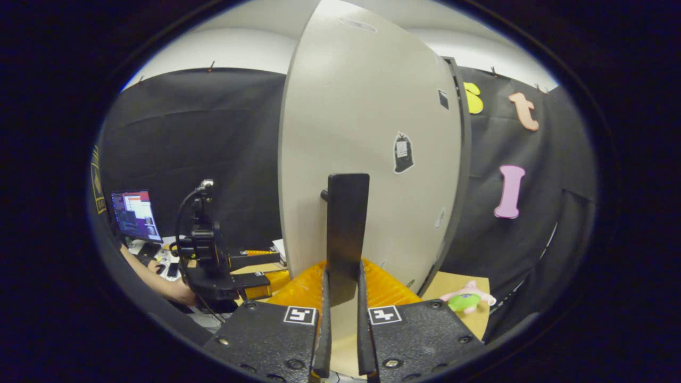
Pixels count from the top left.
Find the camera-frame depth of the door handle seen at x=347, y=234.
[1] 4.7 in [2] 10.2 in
[1]
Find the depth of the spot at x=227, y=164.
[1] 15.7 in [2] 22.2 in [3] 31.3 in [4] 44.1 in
[2]
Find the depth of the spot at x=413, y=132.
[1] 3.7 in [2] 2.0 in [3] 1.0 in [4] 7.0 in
[4]
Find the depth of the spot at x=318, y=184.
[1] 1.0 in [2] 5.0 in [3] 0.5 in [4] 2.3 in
[2]
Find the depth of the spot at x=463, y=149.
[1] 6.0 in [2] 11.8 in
[2]
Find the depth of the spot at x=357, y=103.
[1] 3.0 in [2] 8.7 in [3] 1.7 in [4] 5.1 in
[4]
